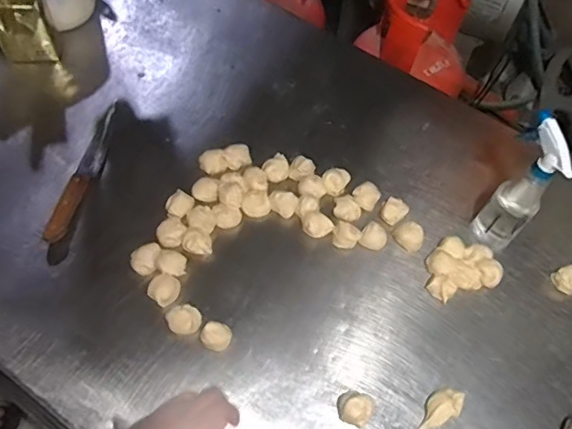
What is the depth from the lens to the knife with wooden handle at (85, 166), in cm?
85.8
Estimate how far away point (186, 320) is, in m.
0.70
